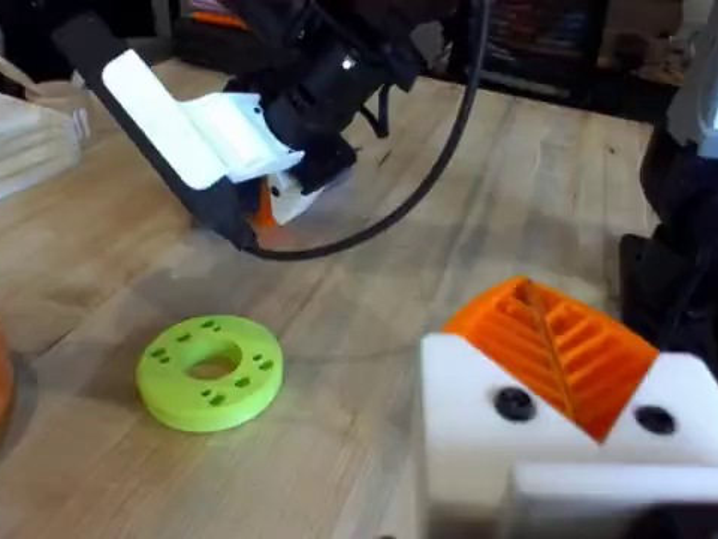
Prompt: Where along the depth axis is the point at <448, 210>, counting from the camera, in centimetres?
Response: I'd say 57.3 cm.

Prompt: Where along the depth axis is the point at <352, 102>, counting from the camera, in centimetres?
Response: I'd say 36.3 cm.

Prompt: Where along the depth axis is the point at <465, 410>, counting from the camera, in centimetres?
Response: I'd say 11.1 cm.

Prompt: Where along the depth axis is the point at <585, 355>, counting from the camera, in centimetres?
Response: I'd say 13.0 cm.

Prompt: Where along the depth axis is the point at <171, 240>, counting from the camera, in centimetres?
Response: I'd say 49.4 cm.

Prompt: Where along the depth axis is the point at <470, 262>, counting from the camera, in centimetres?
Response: I'd say 49.8 cm.

